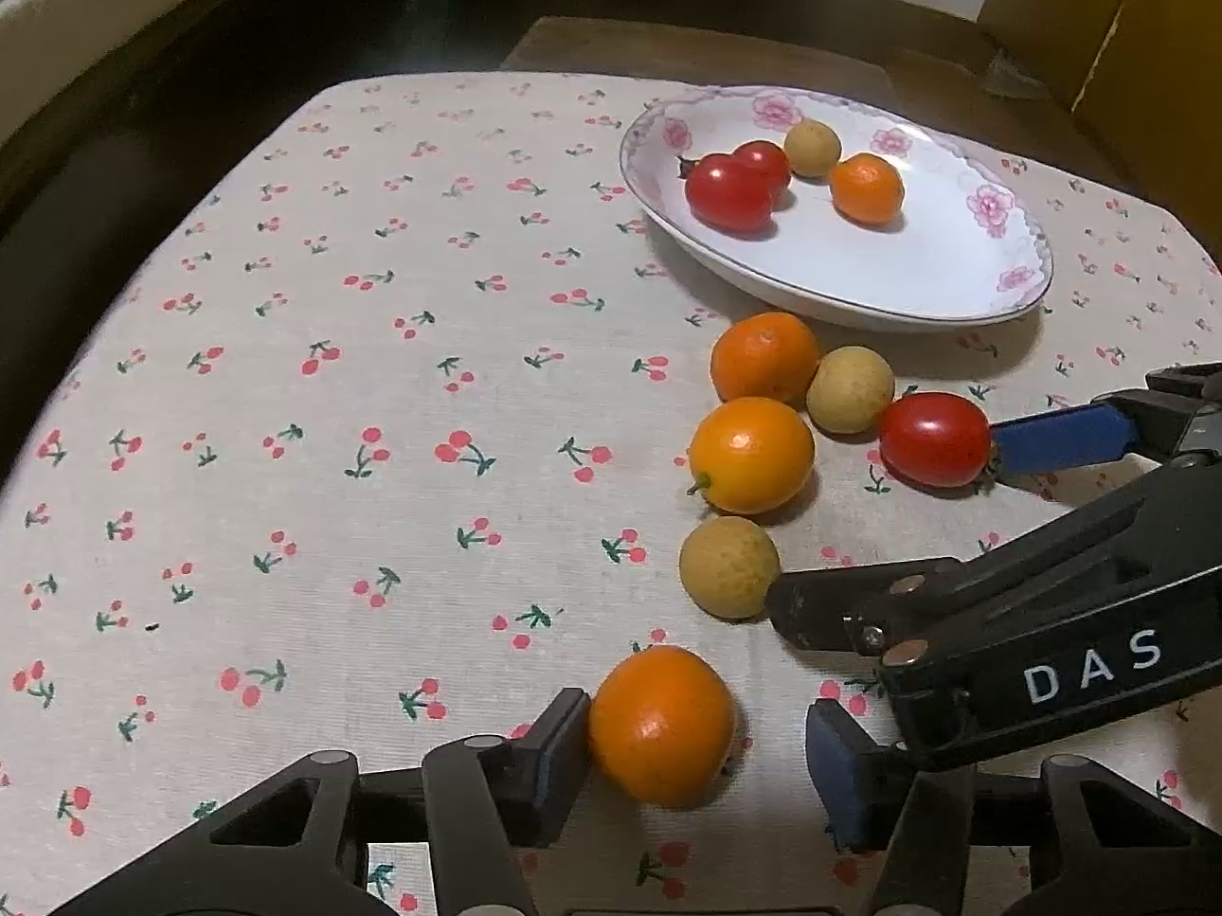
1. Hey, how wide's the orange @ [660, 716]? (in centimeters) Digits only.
3.1
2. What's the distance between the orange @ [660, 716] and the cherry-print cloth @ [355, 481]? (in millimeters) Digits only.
121
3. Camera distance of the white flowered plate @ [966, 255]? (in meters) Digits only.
0.289
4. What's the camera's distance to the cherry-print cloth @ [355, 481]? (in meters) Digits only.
0.192
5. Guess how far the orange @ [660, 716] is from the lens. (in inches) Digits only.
5.5
